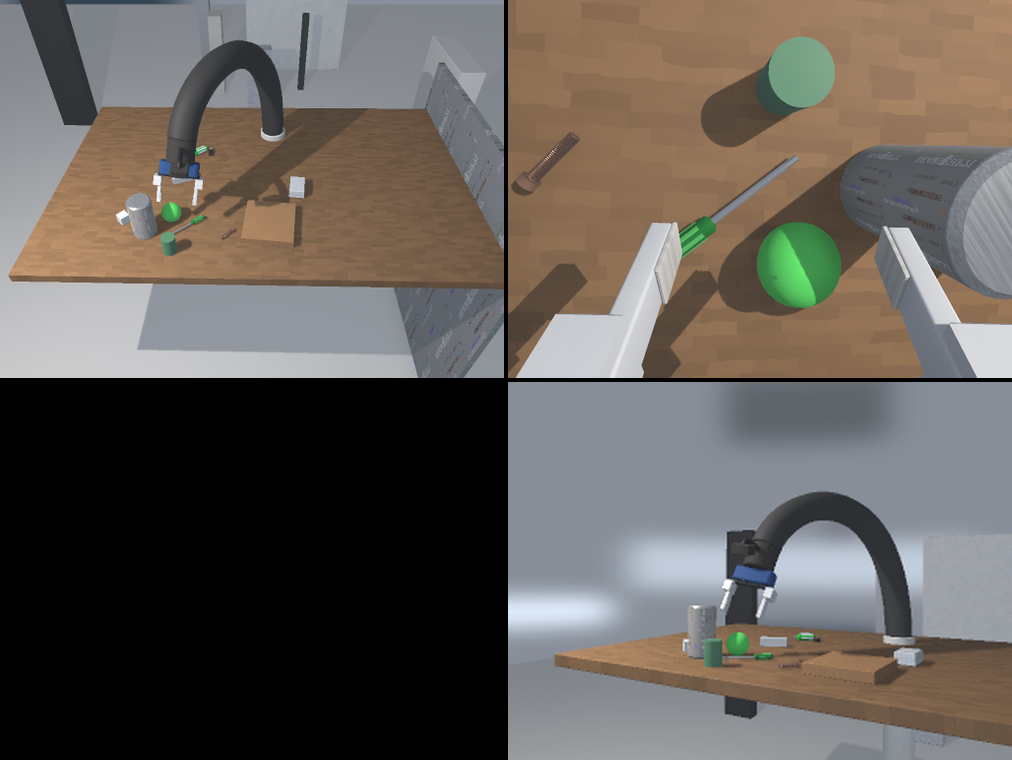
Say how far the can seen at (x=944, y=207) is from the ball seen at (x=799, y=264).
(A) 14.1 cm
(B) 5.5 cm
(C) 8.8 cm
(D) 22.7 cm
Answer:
(C)
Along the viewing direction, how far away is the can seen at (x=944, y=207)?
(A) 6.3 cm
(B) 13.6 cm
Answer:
(B)
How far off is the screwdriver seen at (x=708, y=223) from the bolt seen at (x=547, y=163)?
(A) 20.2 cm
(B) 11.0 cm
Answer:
(B)
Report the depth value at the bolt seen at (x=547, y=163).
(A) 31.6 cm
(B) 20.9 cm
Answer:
(B)
